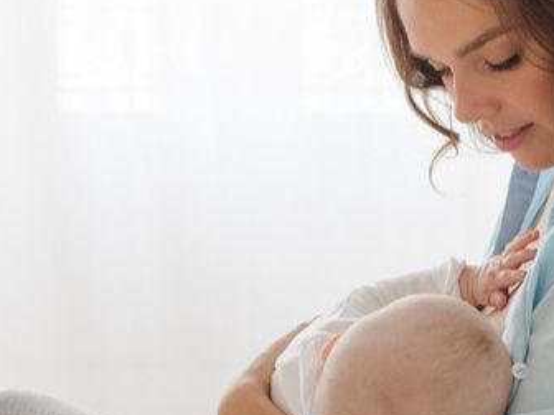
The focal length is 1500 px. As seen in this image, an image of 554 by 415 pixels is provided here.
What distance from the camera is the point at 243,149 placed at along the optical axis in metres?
3.11

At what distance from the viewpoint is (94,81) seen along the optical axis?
3.17 metres

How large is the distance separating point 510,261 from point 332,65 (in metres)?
1.61

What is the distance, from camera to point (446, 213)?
3.05 metres

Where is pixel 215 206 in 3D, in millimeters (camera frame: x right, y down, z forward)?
(-128, -2, 3141)

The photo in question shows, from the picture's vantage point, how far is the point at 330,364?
4.34 feet

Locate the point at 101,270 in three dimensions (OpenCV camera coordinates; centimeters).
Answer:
(-37, 13, 320)

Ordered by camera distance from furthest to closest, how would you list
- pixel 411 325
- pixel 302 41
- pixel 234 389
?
pixel 302 41, pixel 234 389, pixel 411 325

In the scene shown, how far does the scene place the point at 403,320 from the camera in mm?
1277

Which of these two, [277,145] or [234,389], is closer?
[234,389]

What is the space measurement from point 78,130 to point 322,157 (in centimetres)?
52

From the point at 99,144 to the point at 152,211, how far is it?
0.18 metres

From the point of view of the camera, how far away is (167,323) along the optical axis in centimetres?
318

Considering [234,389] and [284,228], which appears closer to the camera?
[234,389]

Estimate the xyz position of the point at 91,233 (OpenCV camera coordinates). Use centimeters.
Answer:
(-39, 5, 318)

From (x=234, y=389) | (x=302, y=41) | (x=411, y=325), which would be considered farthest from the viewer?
(x=302, y=41)

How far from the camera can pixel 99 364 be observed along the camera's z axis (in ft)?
10.6

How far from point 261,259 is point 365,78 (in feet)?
1.43

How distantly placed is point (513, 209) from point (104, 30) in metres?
1.60

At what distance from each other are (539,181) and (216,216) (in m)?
1.53

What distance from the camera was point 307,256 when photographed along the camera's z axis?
123 inches

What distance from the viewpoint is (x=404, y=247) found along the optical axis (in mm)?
3069

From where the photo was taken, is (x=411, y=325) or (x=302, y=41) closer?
(x=411, y=325)
